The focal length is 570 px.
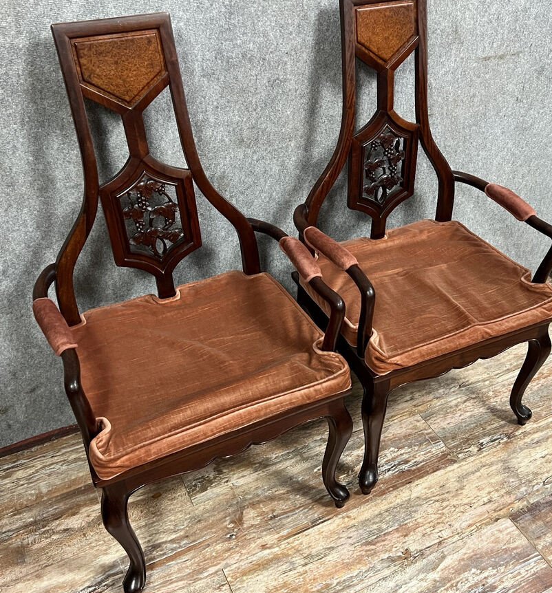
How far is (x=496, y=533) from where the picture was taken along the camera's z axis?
157 cm

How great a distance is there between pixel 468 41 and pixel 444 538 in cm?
149

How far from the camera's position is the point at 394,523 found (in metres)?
1.61

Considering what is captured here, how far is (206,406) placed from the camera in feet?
4.15

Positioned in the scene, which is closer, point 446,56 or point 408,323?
point 408,323

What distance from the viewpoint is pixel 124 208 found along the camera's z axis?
59.1 inches

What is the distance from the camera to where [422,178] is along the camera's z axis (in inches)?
78.0

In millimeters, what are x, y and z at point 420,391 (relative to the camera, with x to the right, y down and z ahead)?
(512, 336, 2014)

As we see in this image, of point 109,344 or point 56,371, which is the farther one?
point 56,371

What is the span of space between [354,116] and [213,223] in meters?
0.52

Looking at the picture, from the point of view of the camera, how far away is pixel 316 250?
1629 mm

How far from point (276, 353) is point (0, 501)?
1.00m

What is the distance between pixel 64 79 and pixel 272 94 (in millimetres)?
569

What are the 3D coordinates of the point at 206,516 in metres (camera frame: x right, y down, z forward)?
(-0.20, 0.63, 1.64)

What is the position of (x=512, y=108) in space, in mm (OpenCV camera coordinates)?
(831, -661, 1987)

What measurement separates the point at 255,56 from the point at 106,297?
822 millimetres

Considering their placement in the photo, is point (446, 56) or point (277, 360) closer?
point (277, 360)

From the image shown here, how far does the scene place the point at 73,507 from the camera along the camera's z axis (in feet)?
5.54

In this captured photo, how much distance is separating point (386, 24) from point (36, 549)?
68.3 inches

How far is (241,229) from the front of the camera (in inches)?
62.9

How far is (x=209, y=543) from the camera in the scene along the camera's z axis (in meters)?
1.58
